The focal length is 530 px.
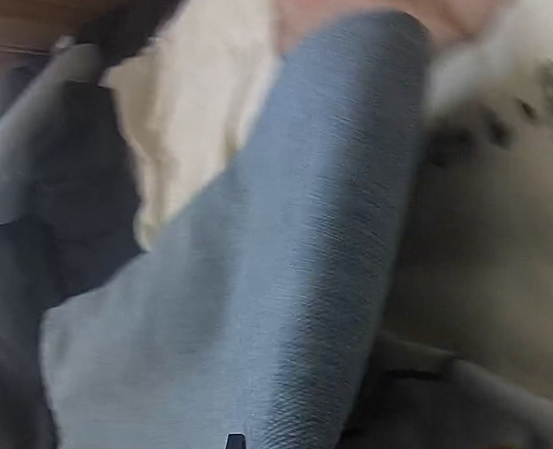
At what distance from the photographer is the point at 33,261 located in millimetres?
583

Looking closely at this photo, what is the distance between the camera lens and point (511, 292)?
5.14 inches

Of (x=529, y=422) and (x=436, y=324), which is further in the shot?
(x=436, y=324)

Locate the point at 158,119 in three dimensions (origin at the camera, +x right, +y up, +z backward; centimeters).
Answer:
(-10.0, 9.2, -44.6)

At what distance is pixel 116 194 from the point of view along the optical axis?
45.2 cm

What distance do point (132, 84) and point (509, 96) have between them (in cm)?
39.2

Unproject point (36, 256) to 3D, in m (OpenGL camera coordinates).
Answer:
(-0.281, -0.029, -0.579)

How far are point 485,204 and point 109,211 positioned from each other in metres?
0.375

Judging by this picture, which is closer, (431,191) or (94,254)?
(431,191)

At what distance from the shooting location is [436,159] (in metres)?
0.162

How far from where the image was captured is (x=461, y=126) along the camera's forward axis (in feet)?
0.503

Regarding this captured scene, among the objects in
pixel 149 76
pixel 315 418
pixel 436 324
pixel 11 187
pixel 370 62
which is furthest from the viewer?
pixel 11 187

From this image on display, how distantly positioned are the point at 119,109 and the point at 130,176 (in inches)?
2.54

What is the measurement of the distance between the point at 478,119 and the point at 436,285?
5.2cm

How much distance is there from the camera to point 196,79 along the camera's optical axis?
386 millimetres

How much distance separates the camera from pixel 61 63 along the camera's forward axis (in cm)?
53.2

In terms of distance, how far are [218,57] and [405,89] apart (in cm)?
25.6

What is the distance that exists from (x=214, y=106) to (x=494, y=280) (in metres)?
0.247

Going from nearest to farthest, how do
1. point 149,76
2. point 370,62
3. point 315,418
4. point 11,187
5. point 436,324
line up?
1. point 315,418
2. point 370,62
3. point 436,324
4. point 149,76
5. point 11,187

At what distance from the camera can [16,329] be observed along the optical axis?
0.587 meters

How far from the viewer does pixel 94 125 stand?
0.455 meters

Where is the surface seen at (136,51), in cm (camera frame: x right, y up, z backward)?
(-13.7, 17.8, -50.2)
